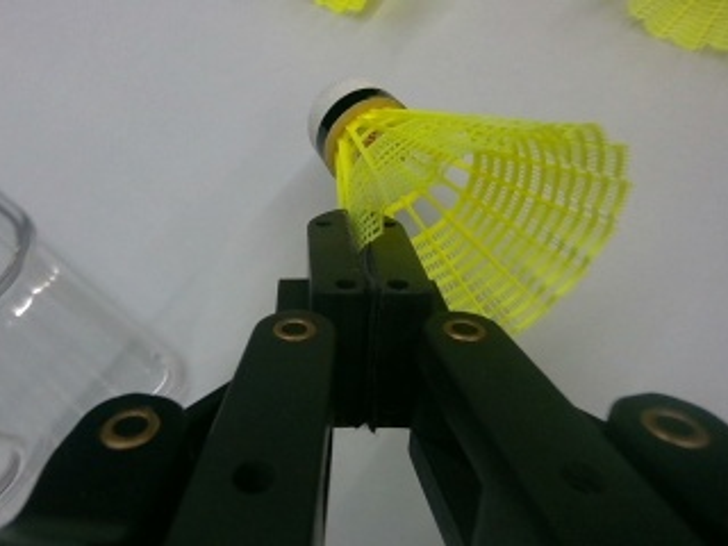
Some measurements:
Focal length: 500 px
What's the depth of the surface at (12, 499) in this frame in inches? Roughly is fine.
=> 5 in
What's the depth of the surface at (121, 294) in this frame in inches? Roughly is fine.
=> 6 in
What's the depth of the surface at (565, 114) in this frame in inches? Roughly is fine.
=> 7 in
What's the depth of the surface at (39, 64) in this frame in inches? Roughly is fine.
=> 9 in
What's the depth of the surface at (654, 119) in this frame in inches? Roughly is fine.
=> 7 in
